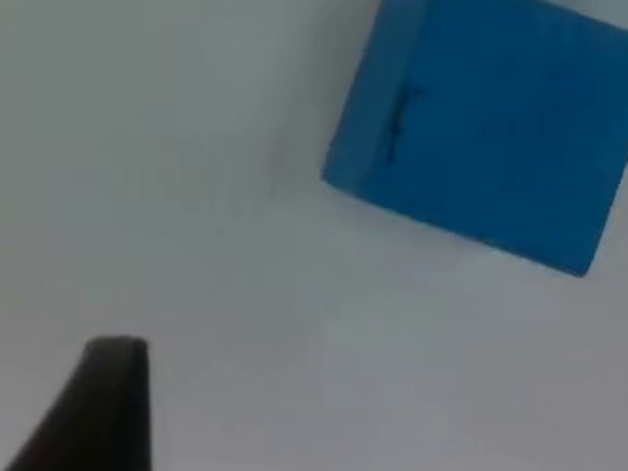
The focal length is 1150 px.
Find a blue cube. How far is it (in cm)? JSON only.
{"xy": [497, 106], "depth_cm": 22.9}
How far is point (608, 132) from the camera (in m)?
0.230
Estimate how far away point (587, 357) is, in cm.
27.8
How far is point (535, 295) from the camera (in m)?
0.278
